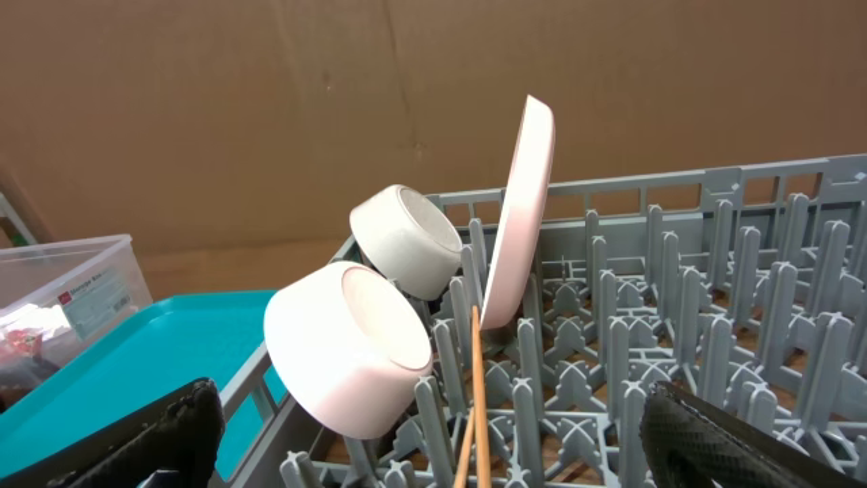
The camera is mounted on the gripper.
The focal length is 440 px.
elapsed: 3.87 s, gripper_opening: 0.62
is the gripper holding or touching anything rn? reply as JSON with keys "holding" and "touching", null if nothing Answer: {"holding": null, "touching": null}
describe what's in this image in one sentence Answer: Two whitish bowls or cups and a pale pink plate sit in a grey dish rack along with a pair of thin wooden sticks, with a teal tray and a clear plastic bin off to the left.
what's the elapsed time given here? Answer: The elapsed time is 3.87 s.
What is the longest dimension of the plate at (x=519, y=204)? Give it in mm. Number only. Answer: 155
